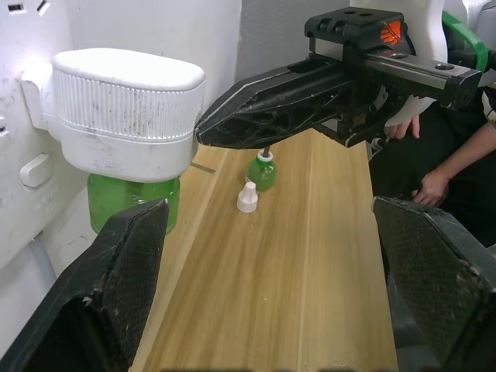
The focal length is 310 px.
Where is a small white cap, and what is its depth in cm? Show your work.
Location: (248, 198)
Edges: (245, 212), (251, 181)
Span in pixels = sqrt((251 - 245)^2 + (212 - 181)^2) = 32 px
Physical span: about 4.3 cm
Depth = focal length * physical span / span in pixels = 310 * 4.3 / 32 = 41.7 cm
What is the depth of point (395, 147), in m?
0.94
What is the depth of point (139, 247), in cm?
7.5
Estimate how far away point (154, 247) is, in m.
0.09
